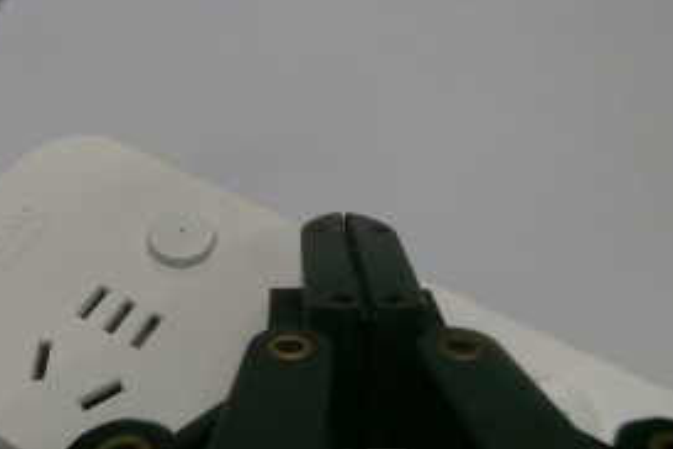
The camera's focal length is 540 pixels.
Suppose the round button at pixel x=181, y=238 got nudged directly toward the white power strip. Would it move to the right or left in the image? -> left
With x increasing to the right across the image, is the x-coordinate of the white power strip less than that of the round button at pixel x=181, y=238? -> yes
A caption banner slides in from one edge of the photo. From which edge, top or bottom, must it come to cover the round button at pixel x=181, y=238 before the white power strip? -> top
